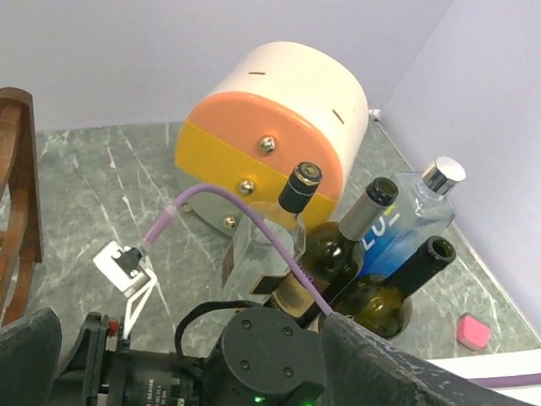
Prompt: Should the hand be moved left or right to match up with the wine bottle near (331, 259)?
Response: right

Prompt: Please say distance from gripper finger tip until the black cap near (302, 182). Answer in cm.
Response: 31.7

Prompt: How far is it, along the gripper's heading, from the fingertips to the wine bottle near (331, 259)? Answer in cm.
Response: 23.7

